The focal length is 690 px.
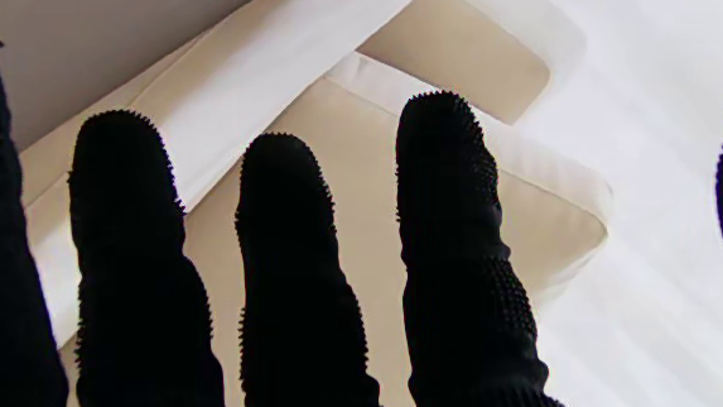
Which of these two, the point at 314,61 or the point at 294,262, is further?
the point at 314,61

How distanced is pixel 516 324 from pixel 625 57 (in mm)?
487

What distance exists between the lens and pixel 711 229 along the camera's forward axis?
51.5cm

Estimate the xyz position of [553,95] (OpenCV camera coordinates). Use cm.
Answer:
(13.8, -8.0, 51.4)

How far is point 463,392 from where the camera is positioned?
0.10 m

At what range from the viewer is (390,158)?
46.4 cm

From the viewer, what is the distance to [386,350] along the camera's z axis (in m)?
0.42

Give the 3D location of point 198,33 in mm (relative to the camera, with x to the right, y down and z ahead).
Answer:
(-112, -118, 458)

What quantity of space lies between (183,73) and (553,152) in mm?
261

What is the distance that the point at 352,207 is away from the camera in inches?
17.59

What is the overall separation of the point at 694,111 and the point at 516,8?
6.10 inches

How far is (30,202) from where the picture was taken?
0.41m

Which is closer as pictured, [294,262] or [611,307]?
[294,262]

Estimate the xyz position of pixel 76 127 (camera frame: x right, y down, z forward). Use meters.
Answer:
(-0.183, -0.049, 0.424)

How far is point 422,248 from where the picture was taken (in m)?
0.11

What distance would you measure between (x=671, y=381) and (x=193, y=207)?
0.32 metres

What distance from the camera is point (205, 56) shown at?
0.44m

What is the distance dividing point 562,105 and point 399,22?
132 mm

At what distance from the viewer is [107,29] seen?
0.36 m

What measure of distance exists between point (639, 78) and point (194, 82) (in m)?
0.33
